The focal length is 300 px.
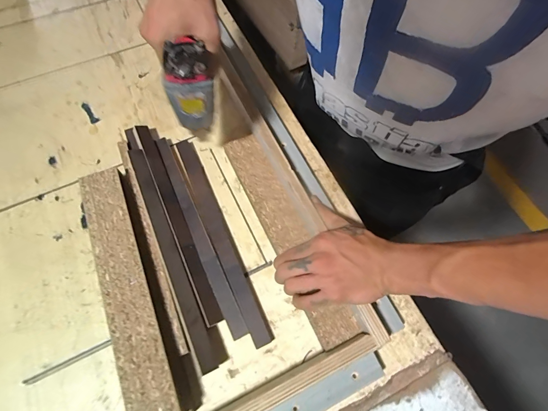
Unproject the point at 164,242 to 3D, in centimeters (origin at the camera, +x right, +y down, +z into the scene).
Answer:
(-14.0, 4.7, 38.4)

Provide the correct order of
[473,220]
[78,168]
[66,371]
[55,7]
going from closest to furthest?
[66,371] < [78,168] < [55,7] < [473,220]

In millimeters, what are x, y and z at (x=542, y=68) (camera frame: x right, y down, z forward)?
(144, -73, 161)

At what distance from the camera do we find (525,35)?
0.147 m

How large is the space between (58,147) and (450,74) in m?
0.518

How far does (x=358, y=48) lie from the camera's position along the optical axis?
21.1 cm

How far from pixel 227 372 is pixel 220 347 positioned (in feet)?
0.093

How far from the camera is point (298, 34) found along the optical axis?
129.3cm

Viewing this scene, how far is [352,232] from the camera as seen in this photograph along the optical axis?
0.346 metres

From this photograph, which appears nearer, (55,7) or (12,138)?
(12,138)

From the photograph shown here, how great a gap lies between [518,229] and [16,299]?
146.2 cm

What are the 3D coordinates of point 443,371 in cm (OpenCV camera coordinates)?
(19.9, 19.5, 35.2)

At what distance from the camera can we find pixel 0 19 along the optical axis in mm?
575

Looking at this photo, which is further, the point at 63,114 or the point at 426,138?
the point at 63,114

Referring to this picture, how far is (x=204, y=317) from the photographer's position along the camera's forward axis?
1.171 ft

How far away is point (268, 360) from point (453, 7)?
363 mm

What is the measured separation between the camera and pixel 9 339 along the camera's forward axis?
35.5cm

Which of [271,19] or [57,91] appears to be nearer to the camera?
[57,91]

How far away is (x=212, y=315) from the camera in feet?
1.187

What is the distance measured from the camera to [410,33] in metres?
0.173

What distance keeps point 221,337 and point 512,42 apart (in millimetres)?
368

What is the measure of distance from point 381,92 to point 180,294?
0.304 m

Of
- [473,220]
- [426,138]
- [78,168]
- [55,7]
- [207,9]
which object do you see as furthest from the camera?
[473,220]
